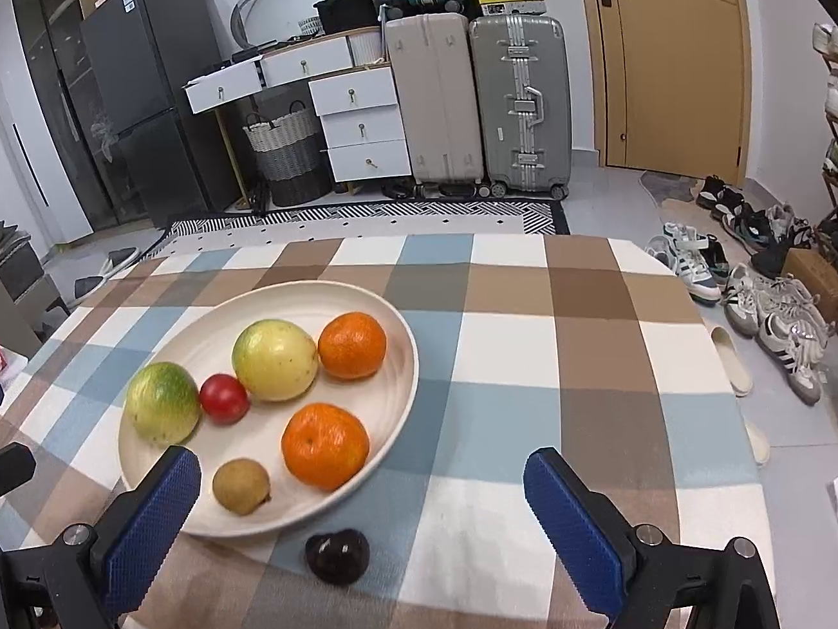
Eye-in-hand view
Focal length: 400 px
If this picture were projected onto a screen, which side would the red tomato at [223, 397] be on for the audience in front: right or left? Left.
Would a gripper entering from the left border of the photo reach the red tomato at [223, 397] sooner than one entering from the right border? Yes.
